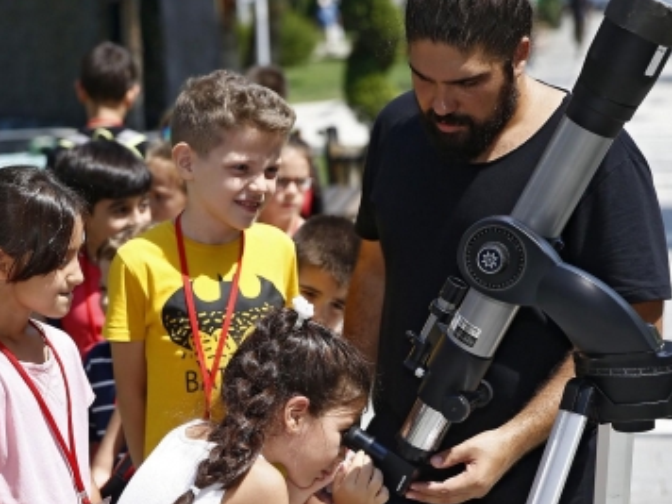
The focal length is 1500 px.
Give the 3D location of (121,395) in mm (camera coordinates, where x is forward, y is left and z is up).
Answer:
(3377, 485, -325)

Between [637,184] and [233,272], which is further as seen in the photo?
[233,272]

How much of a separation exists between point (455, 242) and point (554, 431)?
54cm

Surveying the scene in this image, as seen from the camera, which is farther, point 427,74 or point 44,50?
point 44,50

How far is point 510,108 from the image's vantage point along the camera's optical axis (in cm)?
283

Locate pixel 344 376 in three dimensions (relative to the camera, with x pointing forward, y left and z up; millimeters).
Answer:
(2719, -15, -226)

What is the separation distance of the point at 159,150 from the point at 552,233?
2800mm

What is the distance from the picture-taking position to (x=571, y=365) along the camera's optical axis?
2.84 m

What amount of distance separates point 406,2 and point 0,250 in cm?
90

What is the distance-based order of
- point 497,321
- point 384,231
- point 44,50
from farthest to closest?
1. point 44,50
2. point 384,231
3. point 497,321

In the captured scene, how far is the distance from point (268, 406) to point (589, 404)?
1.87 feet

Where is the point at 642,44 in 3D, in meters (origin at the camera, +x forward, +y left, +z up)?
(2.33, -0.47, 0.32)

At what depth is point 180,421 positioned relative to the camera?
329cm

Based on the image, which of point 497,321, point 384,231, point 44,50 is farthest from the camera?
point 44,50

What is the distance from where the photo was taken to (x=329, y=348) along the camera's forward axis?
8.95 ft

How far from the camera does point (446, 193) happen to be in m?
2.92

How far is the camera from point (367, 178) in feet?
10.3

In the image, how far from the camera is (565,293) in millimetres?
2431

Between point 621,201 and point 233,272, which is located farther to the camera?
point 233,272

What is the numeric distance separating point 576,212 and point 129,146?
2.53m

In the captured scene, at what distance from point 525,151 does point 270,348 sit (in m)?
0.61

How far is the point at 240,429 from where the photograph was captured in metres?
2.63

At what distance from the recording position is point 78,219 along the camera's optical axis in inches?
116
